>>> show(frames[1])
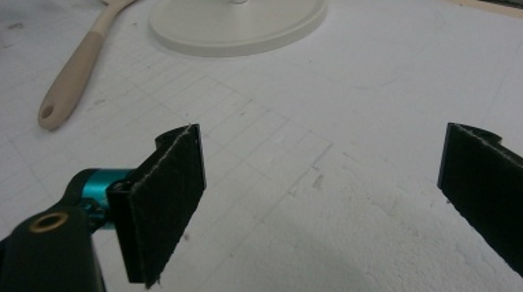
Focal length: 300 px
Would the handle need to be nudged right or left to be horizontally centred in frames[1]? Right.
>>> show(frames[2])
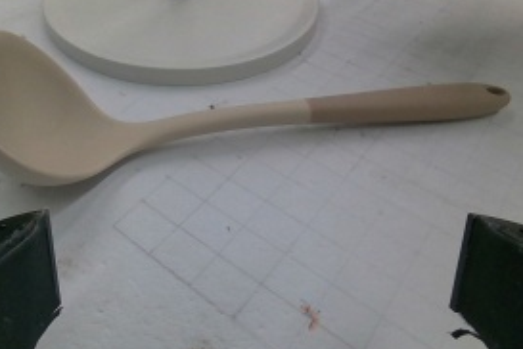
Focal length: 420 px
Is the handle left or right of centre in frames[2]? Right.
